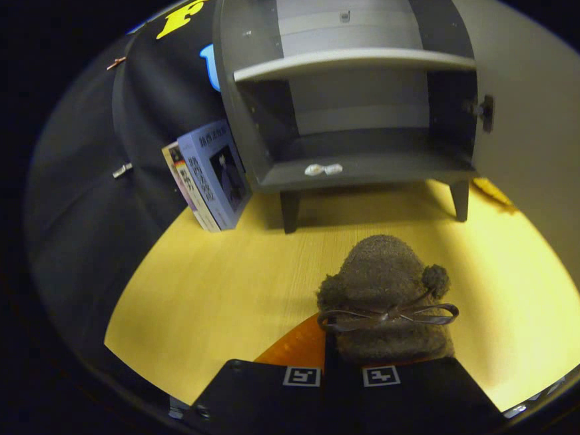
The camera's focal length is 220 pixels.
Query: Estimate the real-world distance between the bench at (198, 287) and the spot at (279, 354).
Result: about 30.2 cm
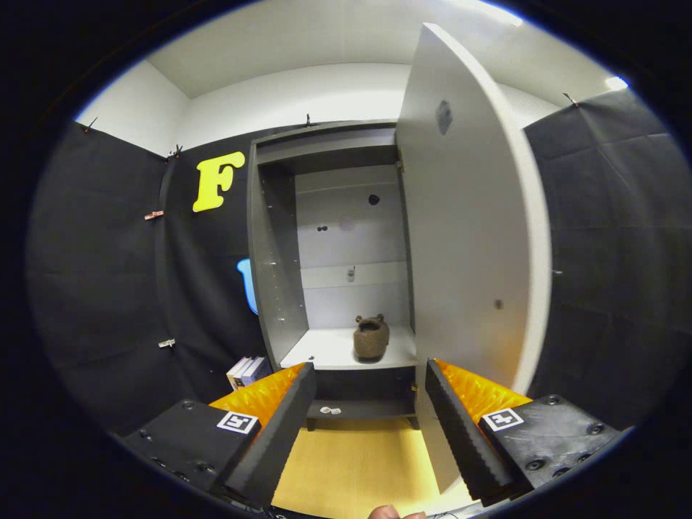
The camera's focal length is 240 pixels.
Query: Estimate the real-world distance between the shoe cabinet at (330, 245) and the white shelf at (330, 349).
Result: about 38.2 cm
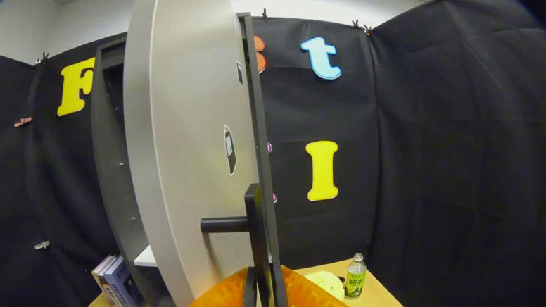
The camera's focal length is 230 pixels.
Query: Estimate the real-world distance between the bottle at (354, 276) and the spot at (93, 284).
Result: about 111.6 cm
